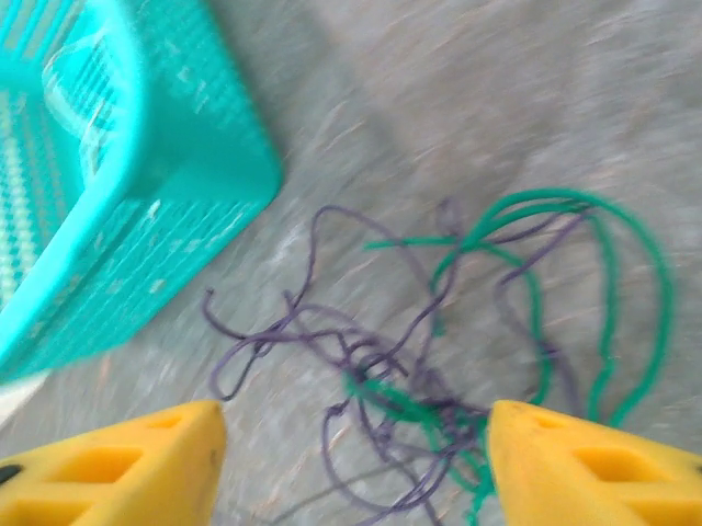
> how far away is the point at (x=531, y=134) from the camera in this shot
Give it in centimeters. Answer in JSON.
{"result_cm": 16.3}
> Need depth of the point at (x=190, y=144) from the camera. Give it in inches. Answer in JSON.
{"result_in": 6.1}
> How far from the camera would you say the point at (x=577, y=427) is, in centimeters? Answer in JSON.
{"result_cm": 7.6}
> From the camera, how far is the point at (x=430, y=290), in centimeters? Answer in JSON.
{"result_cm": 18.1}
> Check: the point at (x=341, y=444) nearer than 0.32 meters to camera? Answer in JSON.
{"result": true}
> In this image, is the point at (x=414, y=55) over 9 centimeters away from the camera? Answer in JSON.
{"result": true}
